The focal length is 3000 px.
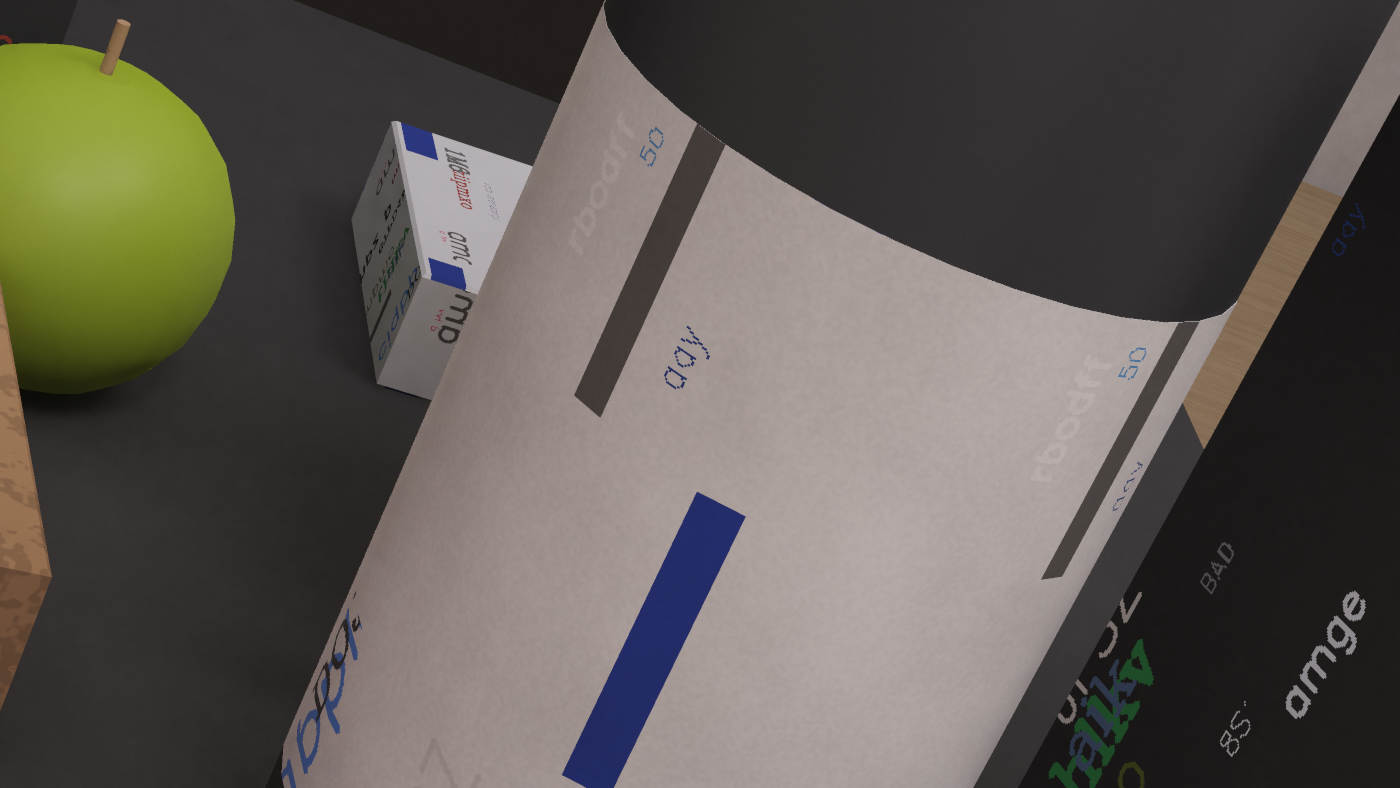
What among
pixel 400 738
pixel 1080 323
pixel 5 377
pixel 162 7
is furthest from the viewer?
pixel 162 7

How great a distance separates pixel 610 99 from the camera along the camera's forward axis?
0.358m

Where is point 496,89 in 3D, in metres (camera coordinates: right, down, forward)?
(-0.056, -0.083, 0.821)

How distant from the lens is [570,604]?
0.363 m

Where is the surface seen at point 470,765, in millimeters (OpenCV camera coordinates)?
(-29, 46, 374)

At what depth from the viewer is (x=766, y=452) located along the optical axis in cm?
34.9

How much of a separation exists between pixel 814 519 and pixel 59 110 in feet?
0.747

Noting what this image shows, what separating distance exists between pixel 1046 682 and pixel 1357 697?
0.778ft

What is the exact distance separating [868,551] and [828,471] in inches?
0.46

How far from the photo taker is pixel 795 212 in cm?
34.0

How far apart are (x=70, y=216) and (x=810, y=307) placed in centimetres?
22.0

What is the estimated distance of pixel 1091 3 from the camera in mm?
326

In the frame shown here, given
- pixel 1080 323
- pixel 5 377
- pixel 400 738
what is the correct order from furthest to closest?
pixel 5 377
pixel 400 738
pixel 1080 323

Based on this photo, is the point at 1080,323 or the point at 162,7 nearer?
the point at 1080,323

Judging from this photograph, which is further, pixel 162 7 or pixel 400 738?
pixel 162 7

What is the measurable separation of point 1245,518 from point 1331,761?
0.125ft

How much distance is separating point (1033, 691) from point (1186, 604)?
0.665ft

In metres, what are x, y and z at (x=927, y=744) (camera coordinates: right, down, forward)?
(0.028, 0.044, 0.374)

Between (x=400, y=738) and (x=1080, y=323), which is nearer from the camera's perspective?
(x=1080, y=323)

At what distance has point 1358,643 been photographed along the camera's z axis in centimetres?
39.8

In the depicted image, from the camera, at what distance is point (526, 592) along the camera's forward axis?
0.366 metres

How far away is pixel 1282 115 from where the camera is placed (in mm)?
344

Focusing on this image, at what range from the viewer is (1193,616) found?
1.393 ft
